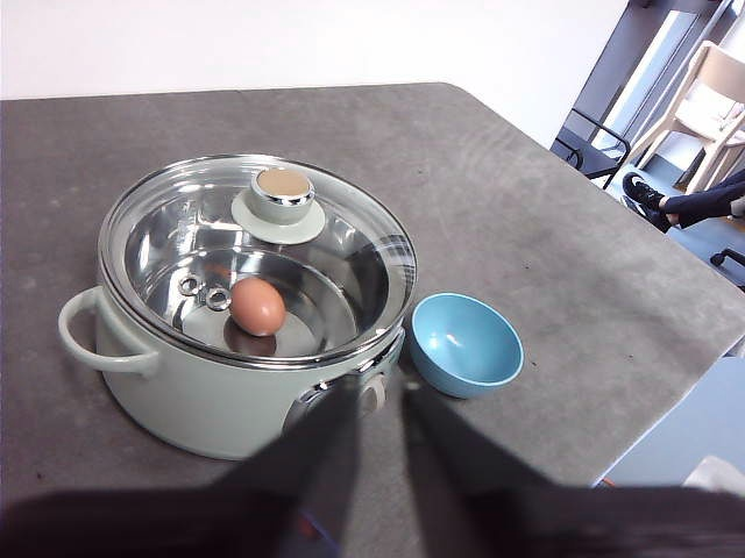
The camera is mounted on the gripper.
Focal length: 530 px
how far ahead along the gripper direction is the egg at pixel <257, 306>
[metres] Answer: 0.290 m
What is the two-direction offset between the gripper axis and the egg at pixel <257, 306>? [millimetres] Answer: left by 103 mm, down by 103 mm
